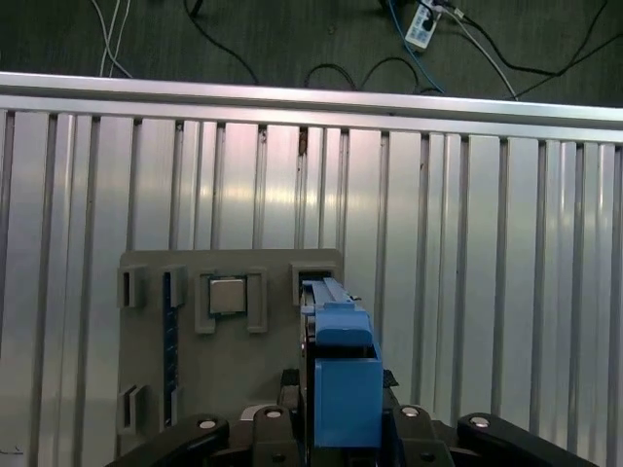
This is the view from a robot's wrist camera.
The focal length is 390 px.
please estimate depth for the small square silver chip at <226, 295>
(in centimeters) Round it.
roughly 35 cm
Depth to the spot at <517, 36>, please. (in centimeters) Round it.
roughly 126 cm
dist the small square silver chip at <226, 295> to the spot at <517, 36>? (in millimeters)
roughly 1389 mm
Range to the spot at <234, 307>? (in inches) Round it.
roughly 14 in
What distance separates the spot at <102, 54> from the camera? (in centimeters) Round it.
roughly 121 cm
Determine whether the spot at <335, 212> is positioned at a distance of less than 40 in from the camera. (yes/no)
yes
